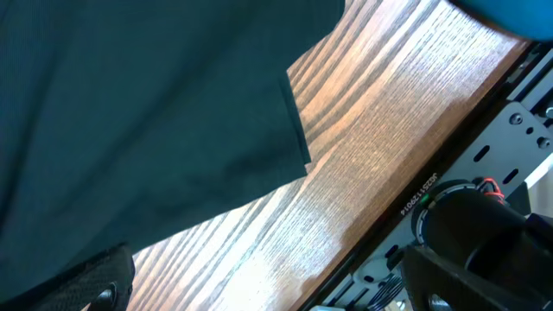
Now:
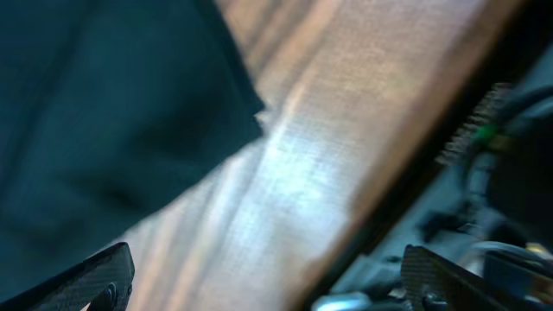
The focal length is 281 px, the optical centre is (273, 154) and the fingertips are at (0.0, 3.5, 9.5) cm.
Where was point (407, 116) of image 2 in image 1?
[386, 183]
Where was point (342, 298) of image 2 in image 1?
[330, 308]
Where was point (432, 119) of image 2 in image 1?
[401, 187]
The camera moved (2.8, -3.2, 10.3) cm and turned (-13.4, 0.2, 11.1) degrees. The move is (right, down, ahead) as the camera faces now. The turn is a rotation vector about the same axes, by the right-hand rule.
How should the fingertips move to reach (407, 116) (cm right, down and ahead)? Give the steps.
Same point in image 1: (386, 183)
Lens distortion: small
Corrected for the turn = (386, 183) rotated by (13.4, -0.2, -11.1) degrees = (383, 95)
Parallax in x = 383 − 407 = -24 px
Pixels from centre = 383 − 273 = 110 px
Depth = (focal length × move right − pixels from centre × move ahead) ÷ parallax = (281 × 2.8 − 110 × 10.3) ÷ (-24) = (786.8 − 1133) ÷ (-24) = -346.2 ÷ (-24) = 14.4 cm
Right of the camera = (x − centre x) × depth ÷ focal length = (407 − 273) × 14.4 ÷ 281 = 6.9 cm
Down from the camera = (y − centre y) × depth ÷ focal length = (116 − 154) × 14.4 ÷ 281 = -1.9 cm
Offset = (right, down, depth) − fingertips = (6.9, -1.9, 14.4) − (0.0, 3.5, 9.5) = (6.9, -5.4, 4.9) cm
Would closing now pinch that exact spot? no
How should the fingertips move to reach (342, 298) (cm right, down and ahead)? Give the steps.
Same point in image 1: (330, 308)
Lens distortion: small
Corrected for the turn = (330, 308) rotated by (13.4, -0.2, -11.1) degrees = (344, 219)
Parallax in y = 219 − 298 = -79 px
Pixels from centre = 219 − 154 = 65 px
Depth = (focal length × move down − pixels from centre × move ahead) ÷ parallax = (281 × (-3.2) − 65 × 10.3) ÷ (-79) = (-899.2 − 669.5) ÷ (-79) = -1568.7 ÷ (-79) = 19.9 cm
Right of the camera = (x − centre x) × depth ÷ focal length = (342 − 273) × 19.9 ÷ 281 = 4.9 cm
Down from the camera = (y − centre y) × depth ÷ focal length = (298 − 154) × 19.9 ÷ 281 = 10.2 cm
Offset = (right, down, depth) − fingertips = (4.9, 10.2, 19.9) − (0.0, 3.5, 9.5) = (4.9, 6.7, 10.4) cm
Would closing now pinch that exact spot? no
